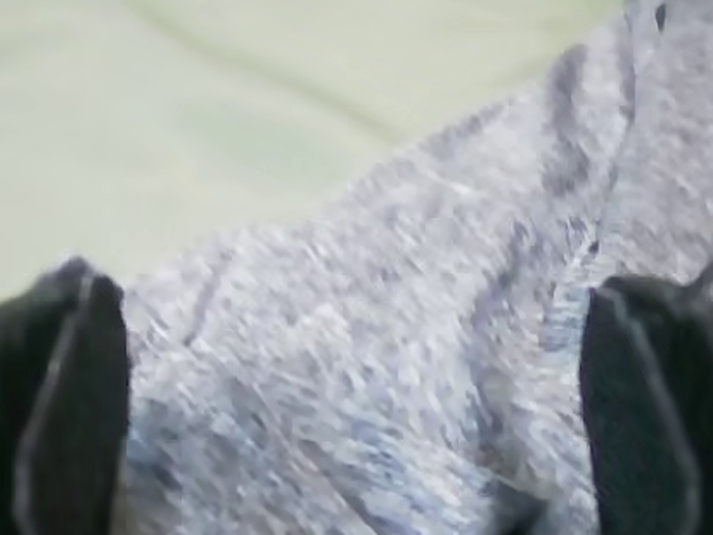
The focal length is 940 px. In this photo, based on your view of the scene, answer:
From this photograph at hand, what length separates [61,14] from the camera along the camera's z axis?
1.005 feet

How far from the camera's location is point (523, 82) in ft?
1.102

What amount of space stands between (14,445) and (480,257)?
0.187 metres

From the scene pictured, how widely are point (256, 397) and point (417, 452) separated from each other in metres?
0.039

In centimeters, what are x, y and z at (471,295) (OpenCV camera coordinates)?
(3.0, 0.8, 24.2)

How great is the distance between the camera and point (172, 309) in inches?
9.21

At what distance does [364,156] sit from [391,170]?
26mm

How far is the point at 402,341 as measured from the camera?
23.0 centimetres

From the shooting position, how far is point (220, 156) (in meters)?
0.285

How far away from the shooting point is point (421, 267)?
24.9 centimetres

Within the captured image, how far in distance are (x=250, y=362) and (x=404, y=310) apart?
4.2cm

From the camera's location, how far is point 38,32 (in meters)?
0.300

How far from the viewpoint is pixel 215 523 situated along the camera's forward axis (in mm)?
203

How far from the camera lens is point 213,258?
24.8 centimetres

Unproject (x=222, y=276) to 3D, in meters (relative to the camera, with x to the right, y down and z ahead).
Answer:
(-0.034, 0.003, 0.241)

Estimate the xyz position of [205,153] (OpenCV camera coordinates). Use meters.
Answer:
(-0.044, -0.032, 0.285)

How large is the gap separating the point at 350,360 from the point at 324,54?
13.5cm
